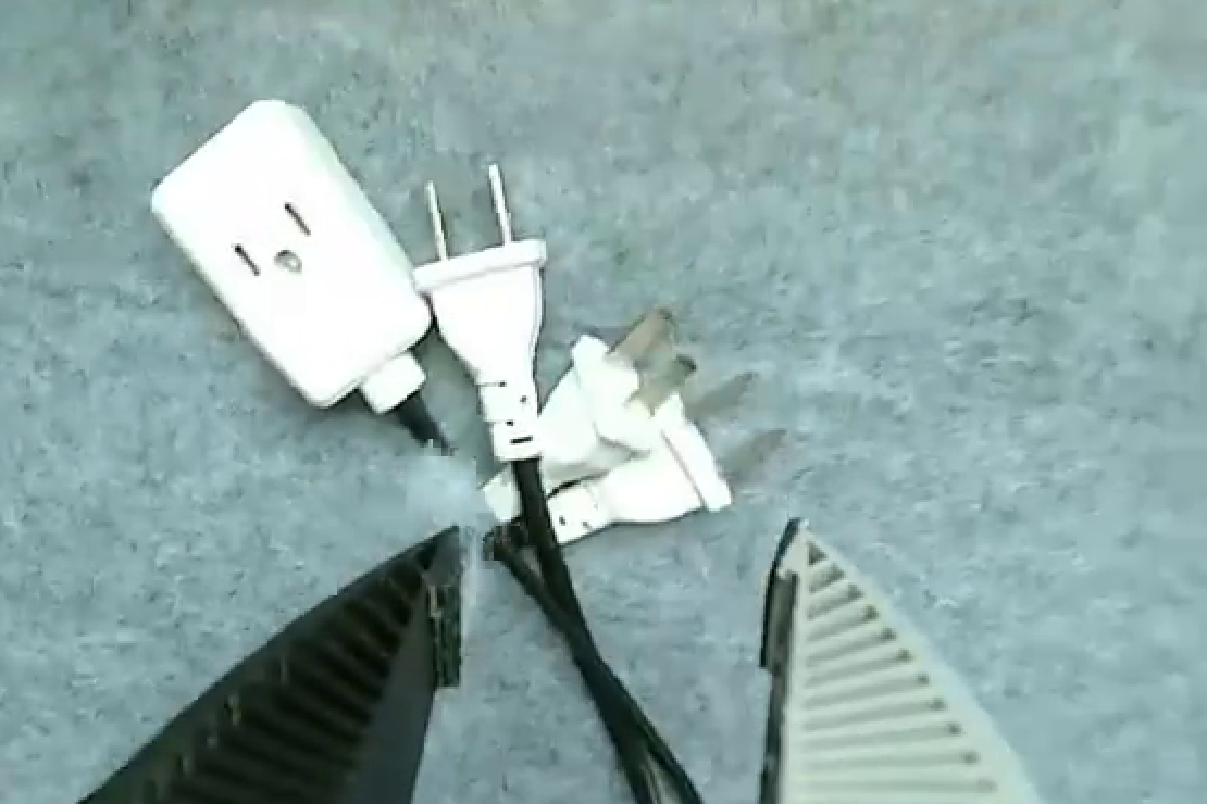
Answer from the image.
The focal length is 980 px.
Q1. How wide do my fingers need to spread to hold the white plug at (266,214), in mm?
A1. 32 mm

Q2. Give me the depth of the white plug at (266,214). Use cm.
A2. 17.3 cm

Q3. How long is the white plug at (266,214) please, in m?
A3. 0.057 m

